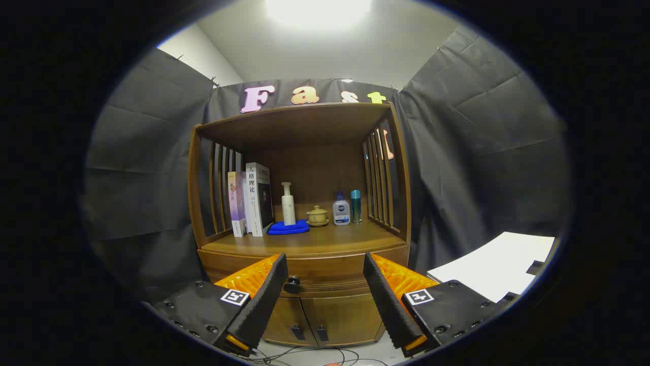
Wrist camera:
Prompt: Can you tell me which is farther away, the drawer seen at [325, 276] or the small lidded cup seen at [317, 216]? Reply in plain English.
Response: The small lidded cup is the farther one.

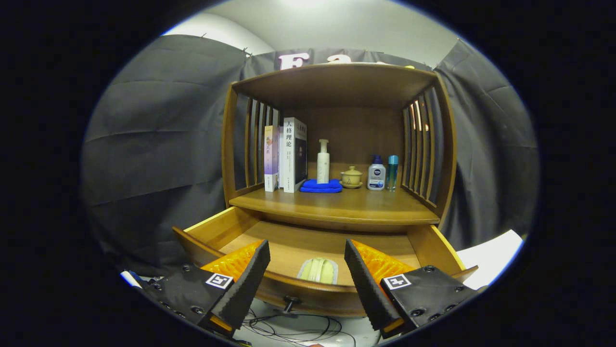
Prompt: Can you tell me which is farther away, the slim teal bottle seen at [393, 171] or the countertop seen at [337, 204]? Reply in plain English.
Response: The slim teal bottle is the farther one.

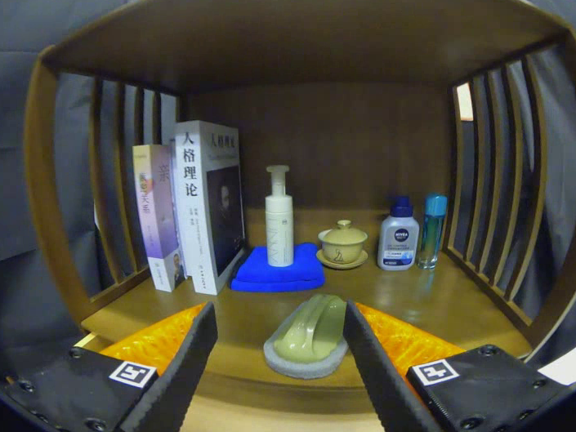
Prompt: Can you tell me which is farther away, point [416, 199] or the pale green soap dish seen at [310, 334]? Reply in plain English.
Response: Point [416, 199] is the farther one.

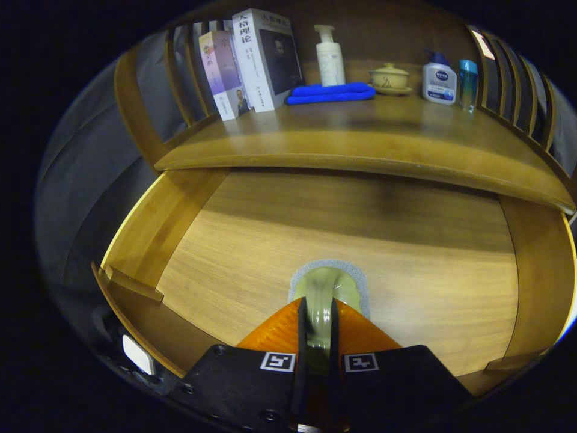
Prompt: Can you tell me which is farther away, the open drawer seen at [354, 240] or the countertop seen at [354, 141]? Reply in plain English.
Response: The open drawer is the farther one.

